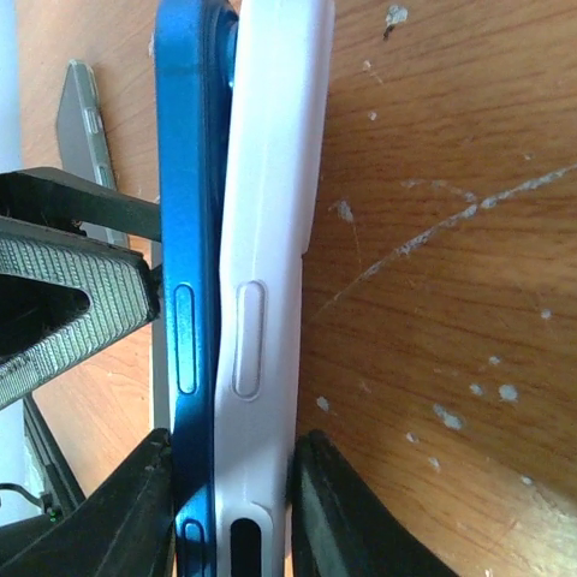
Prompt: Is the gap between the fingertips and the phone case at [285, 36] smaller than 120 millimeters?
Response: Yes.

